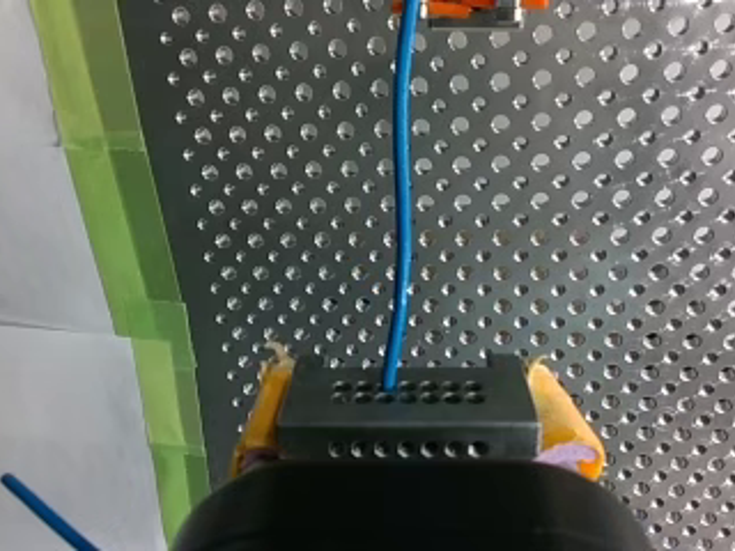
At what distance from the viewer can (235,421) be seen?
0.45 meters

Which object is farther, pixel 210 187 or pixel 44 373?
pixel 44 373

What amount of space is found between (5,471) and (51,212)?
0.24 metres

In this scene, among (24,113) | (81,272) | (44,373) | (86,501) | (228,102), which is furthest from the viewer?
(86,501)

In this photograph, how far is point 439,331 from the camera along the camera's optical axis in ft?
1.30

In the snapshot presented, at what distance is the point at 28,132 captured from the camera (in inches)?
15.92

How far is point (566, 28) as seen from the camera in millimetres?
322

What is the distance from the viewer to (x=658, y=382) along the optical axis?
38.0 cm

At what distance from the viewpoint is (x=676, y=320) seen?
364mm

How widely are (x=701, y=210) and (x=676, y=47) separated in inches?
3.15

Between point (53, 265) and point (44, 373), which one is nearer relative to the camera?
point (53, 265)

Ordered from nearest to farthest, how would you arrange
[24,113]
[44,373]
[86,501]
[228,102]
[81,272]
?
1. [228,102]
2. [24,113]
3. [81,272]
4. [44,373]
5. [86,501]

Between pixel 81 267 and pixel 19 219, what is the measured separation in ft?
0.15

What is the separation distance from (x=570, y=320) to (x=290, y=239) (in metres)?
0.16

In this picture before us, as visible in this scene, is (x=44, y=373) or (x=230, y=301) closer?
(x=230, y=301)

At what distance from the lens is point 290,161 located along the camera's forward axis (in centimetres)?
37.7

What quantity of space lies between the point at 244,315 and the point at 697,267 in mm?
256

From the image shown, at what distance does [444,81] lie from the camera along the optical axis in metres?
0.34

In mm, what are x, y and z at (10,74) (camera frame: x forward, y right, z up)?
(394, -196, 110)

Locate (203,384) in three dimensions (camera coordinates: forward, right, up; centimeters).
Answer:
(44.8, -10.5, -7.0)

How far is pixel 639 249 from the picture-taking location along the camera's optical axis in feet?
1.16

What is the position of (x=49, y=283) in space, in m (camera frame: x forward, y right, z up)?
(0.443, -0.199, -0.005)

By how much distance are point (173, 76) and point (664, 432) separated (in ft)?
1.11
